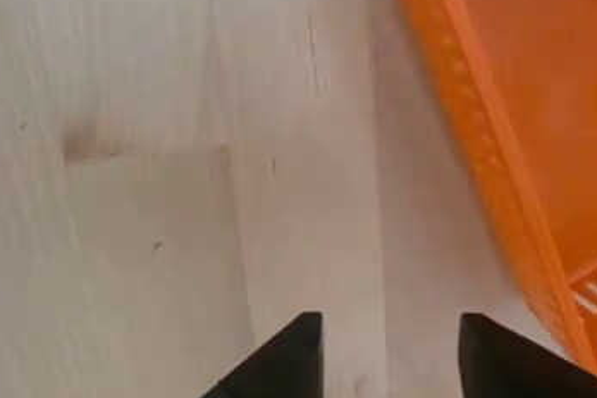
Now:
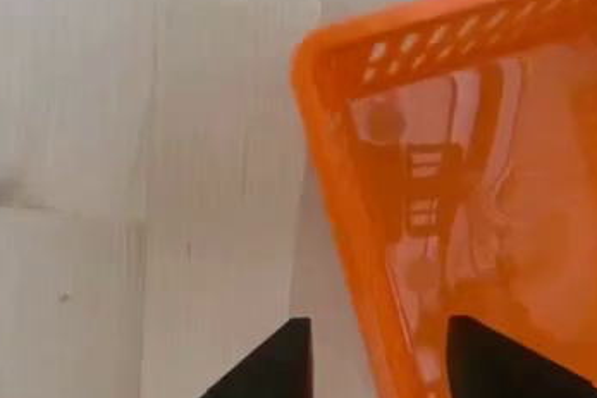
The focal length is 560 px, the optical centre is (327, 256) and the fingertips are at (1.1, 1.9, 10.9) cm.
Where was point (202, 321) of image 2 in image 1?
[298, 235]
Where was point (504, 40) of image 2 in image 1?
out of view
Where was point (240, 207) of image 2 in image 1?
[316, 110]
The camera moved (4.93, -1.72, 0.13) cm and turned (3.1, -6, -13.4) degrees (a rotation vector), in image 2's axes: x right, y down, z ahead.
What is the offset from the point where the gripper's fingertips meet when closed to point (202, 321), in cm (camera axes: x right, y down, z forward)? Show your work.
In image 1: (298, 235)
Lens distortion: small
Corrected for the turn = (298, 235) rotated by (-3.1, 6, 13.4) degrees = (358, 266)
Disparity in x = 358 − 202 = 156 px
Pixels from centre = 358 − 327 = 31 px
Depth = (focal length × move right − pixels from centre × move ahead) / disparity = (560 × 4.93 − 31 × 0.13) / 156 = (2760.8 − 4.03) / 156 = 2756.77 / 156 = 17.7 cm
Right of the camera = (x − centre x) × depth / focal length = (202 − 327) × 17.7 / 560 = -4.0 cm
Down from the camera = (y − centre y) × depth / focal length = (321 − 256) × 17.7 / 560 = 2.1 cm
Offset = (right, down, depth) − fingertips = (-4.0, 2.1, 17.7) − (1.1, 1.9, 10.9) = (-5.1, 0.2, 6.8) cm
Between the fingers? no
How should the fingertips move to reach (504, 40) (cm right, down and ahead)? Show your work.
In image 1: out of view, so can't triangulate
Depth by eye ≈ 15.0 cm
Right of the camera = (x − centre x) × depth / focal length = (504 − 327) × 15.0 / 560 = 4.7 cm
Down from the camera = (y − centre y) × depth / focal length = (40 − 256) × 15.0 / 560 = -5.8 cm
Offset = (right, down, depth) − fingertips = (4.7, -5.8, 15.0) − (1.1, 1.9, 10.9) = (3.6, -7.7, 4.1) cm
Between the fingers? no
